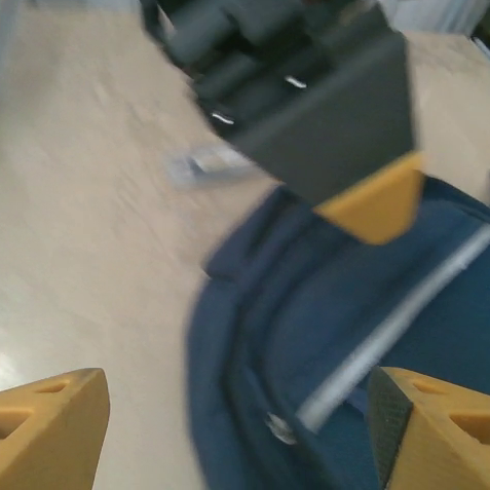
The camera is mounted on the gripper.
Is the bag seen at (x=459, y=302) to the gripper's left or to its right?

Right, I think.

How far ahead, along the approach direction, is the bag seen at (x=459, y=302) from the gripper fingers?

About 15.6 cm along the axis.

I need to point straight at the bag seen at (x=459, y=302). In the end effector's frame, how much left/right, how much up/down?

Go 14.7 cm right and 8.6 cm down.

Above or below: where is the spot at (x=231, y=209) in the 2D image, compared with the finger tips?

In the 2D image, the spot at (x=231, y=209) is above the finger tips.

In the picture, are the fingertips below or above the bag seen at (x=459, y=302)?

In the picture, the fingertips are below the bag seen at (x=459, y=302).

